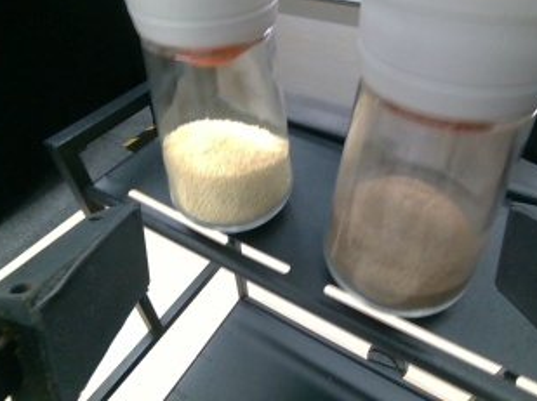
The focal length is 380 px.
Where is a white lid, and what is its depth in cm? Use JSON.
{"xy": [186, 14], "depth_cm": 13.8}
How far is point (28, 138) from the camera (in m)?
1.327
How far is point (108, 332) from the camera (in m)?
0.078
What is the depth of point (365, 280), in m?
0.166
